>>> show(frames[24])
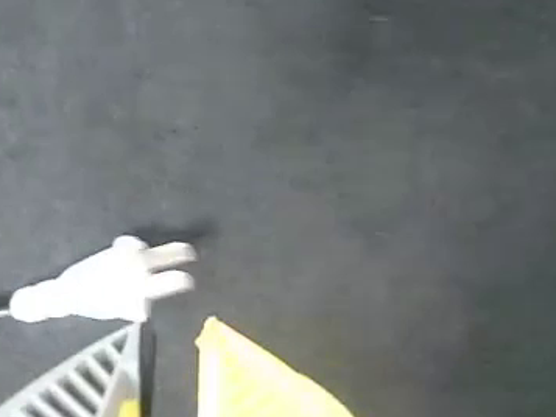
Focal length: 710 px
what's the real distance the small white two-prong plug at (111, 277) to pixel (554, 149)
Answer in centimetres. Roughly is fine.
12 centimetres.
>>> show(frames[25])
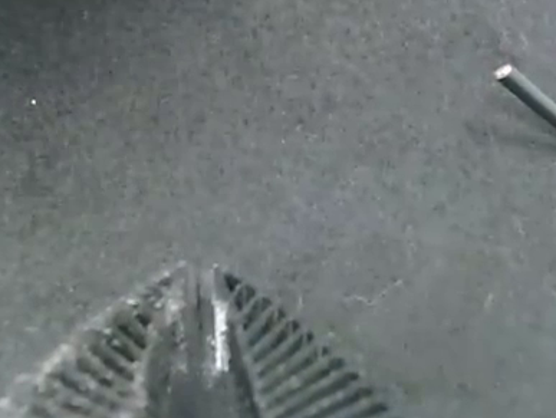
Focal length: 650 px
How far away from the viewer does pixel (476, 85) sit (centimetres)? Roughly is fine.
19 centimetres.
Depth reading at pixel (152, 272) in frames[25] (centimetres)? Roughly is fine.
15 centimetres.
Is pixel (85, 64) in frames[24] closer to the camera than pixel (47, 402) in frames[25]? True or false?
False.
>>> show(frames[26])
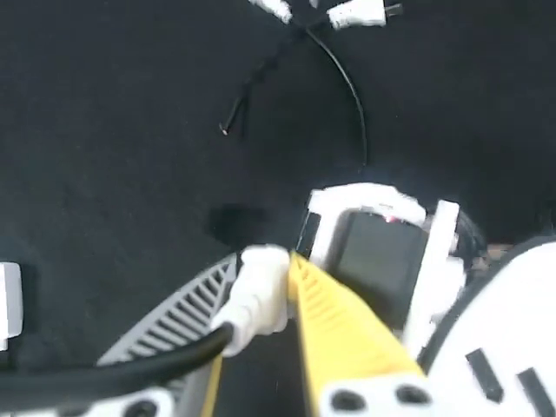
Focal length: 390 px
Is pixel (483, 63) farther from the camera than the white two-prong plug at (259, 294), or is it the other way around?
Pixel (483, 63).
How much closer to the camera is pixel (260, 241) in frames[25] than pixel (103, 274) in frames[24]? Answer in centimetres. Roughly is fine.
3 centimetres.
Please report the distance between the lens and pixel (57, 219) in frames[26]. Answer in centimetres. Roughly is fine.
27 centimetres.
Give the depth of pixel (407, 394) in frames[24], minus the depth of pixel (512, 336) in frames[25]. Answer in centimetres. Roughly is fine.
4 centimetres.
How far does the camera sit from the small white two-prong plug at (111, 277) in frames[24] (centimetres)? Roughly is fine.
19 centimetres.
